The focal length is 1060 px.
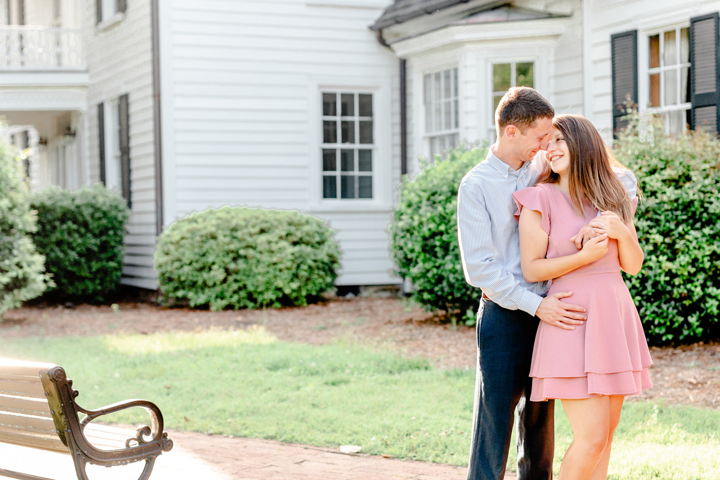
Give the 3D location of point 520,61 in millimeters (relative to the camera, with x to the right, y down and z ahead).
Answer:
(2021, -2257, 13338)

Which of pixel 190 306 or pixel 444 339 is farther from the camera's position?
pixel 190 306

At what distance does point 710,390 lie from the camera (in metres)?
7.63

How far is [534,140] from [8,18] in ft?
81.6

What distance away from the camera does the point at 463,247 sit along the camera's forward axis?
4007mm

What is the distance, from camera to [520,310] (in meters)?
4.00

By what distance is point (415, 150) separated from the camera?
15590mm

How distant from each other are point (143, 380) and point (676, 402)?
14.2ft

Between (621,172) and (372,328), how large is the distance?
327 inches

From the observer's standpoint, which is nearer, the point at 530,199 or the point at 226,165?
the point at 530,199

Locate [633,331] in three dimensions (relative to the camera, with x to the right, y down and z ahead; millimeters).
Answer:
(1034, 347, 3954)

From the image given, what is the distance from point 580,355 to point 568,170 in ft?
2.27

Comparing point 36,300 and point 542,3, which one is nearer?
point 542,3

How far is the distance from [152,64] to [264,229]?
312cm

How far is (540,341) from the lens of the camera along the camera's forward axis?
3928 millimetres

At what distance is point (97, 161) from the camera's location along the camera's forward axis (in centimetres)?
1892

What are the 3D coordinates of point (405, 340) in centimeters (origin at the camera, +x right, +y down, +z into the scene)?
(47, 104, 1092)

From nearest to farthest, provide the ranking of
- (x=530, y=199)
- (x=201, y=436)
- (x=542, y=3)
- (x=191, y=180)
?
(x=530, y=199)
(x=201, y=436)
(x=542, y=3)
(x=191, y=180)

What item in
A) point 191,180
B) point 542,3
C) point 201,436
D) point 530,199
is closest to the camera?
point 530,199

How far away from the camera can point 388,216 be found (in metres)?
16.8

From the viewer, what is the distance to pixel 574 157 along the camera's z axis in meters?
3.90

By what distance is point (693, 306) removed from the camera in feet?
30.2

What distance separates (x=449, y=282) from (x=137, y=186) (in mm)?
7230
